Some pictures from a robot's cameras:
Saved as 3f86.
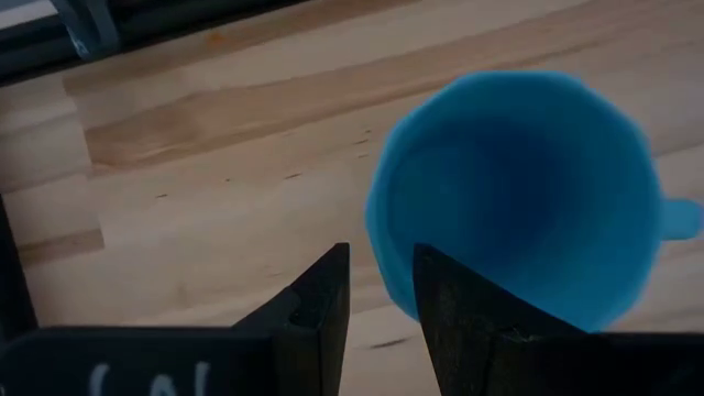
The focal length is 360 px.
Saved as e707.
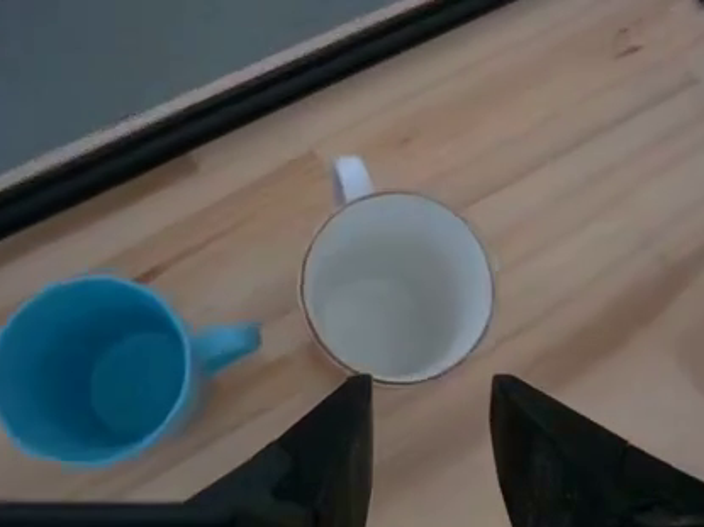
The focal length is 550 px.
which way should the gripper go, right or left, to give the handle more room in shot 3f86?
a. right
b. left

b

